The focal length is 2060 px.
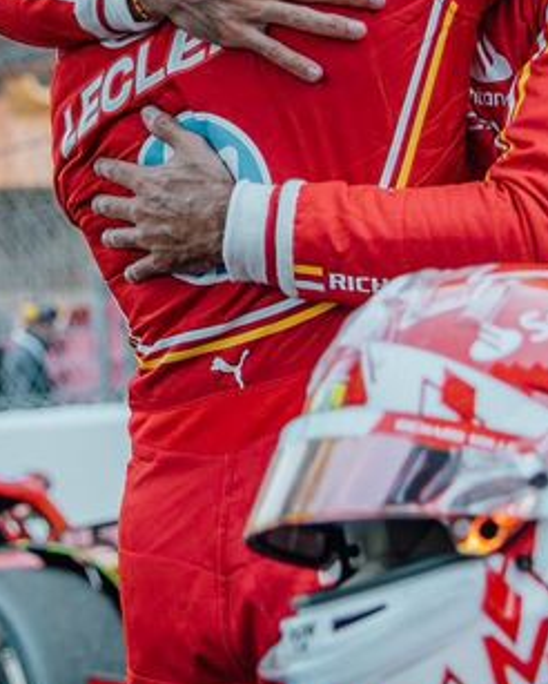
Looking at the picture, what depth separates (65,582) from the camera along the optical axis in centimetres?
456

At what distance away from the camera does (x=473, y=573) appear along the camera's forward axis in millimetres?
1372

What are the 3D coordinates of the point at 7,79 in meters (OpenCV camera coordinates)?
(-1.05, -1.04, 8.15)

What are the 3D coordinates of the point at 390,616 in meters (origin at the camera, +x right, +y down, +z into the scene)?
(0.08, 0.18, 1.38)

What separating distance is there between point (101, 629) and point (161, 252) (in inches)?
109

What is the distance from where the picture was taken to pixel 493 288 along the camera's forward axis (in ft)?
4.74

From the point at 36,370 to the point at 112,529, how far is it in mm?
2789

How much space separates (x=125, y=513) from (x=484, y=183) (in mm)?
487

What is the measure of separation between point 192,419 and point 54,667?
8.64 feet

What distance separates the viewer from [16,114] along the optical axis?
317 inches

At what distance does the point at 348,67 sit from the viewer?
173cm

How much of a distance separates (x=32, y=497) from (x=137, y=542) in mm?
3364

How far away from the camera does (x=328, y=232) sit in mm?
1648

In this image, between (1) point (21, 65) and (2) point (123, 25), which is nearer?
(2) point (123, 25)

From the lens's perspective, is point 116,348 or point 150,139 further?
point 116,348

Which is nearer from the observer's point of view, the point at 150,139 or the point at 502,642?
the point at 502,642

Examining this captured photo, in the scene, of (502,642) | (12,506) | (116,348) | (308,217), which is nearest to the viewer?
(502,642)

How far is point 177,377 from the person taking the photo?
183 cm

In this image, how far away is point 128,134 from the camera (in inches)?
72.9

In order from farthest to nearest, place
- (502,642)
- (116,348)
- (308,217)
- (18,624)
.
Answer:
(116,348)
(18,624)
(308,217)
(502,642)

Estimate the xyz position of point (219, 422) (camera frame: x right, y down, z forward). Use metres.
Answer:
(-0.05, 0.07, 1.79)

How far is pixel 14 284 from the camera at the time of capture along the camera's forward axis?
8587 mm

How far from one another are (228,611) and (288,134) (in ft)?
1.33
